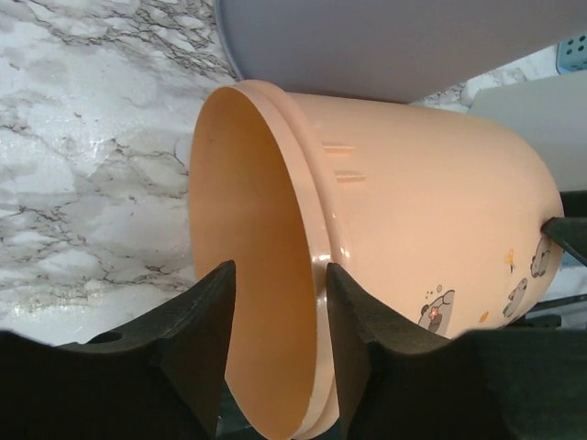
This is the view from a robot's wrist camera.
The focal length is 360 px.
Point [486, 215] lies at roughly 214 mm from the camera.
The range from the camera to point [354, 180] is 169 mm.
Point [84, 144] has a depth from the camera of 310 mm.
